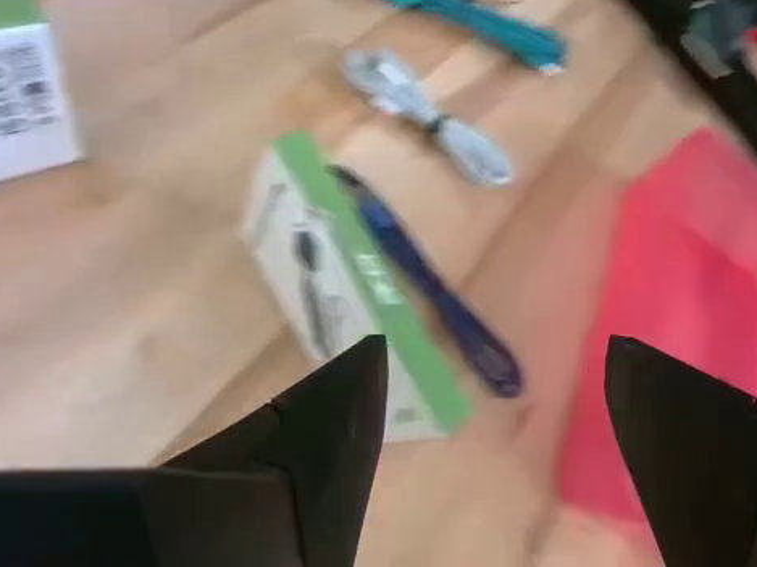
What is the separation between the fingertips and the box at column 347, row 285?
86 mm.

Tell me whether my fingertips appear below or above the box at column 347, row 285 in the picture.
Below.

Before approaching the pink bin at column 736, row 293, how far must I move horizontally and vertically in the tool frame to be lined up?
211 mm to the right, 104 mm down.

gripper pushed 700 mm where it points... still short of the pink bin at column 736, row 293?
No.

